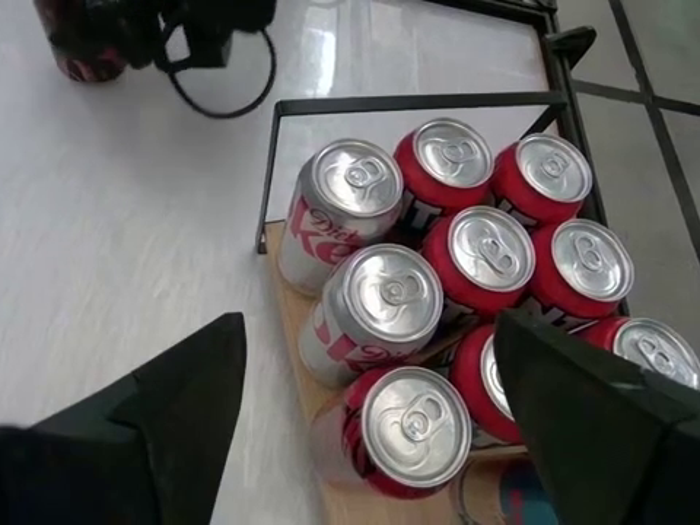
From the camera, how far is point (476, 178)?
29.9 centimetres.
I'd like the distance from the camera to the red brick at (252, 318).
Not found.
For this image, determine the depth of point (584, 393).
8.0 centimetres.
